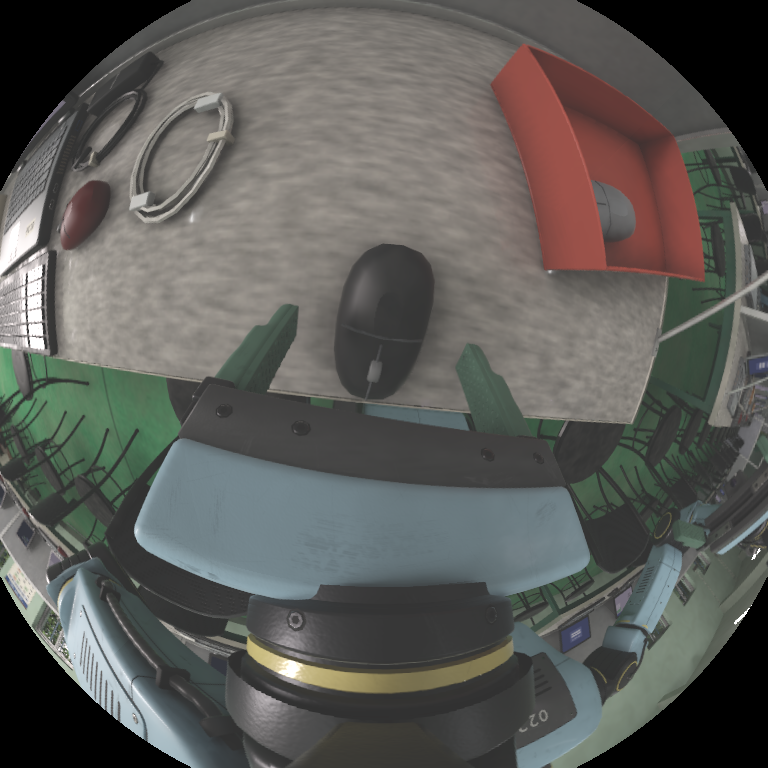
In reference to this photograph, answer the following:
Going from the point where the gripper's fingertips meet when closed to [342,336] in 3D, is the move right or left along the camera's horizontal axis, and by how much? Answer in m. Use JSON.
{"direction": "left", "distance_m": 0.025}

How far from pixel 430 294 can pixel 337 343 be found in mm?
67

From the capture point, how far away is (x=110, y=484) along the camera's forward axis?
1.104 m

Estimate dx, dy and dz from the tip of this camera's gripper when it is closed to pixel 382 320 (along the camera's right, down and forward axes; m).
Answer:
(0.000, -0.009, -0.003)

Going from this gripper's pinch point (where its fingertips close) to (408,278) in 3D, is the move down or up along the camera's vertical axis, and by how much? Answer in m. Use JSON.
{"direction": "up", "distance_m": 0.033}

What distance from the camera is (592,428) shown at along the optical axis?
0.642 m

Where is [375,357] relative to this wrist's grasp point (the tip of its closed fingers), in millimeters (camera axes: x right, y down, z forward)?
(-4, 11, 10)

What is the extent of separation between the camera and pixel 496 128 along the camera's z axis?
12.8 cm

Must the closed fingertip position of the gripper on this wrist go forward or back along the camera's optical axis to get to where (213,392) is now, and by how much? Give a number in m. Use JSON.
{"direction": "back", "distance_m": 0.091}

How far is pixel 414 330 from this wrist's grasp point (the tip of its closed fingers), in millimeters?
21

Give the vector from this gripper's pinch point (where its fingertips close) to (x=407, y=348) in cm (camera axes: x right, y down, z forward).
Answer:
(1.6, 0.5, 1.0)

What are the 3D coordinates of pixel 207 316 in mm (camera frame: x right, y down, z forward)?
(-140, -53, 167)

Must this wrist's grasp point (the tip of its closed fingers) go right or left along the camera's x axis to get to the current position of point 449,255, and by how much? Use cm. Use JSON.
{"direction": "right", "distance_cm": 4.9}

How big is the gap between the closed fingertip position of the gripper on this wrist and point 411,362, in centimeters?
3.2

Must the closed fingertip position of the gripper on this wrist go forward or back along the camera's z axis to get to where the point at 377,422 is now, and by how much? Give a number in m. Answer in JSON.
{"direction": "back", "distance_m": 0.083}

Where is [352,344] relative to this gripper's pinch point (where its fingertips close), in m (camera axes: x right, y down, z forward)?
(-0.019, 0.003, 0.007)

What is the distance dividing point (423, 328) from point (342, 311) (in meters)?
0.052

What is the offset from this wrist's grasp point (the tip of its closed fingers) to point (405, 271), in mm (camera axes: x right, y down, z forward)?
(13, -36, -13)

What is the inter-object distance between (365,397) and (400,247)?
106mm

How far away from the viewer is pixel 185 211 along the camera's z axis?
5.25 inches
